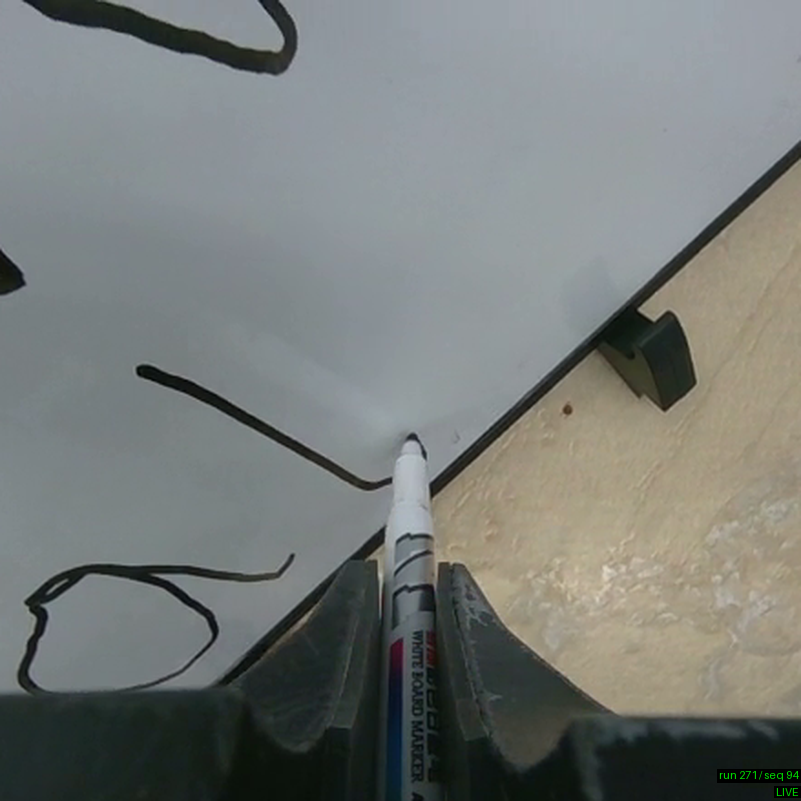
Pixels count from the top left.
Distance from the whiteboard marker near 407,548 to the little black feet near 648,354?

They're about 0.096 m apart.

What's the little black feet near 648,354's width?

It measures about 0.029 m.

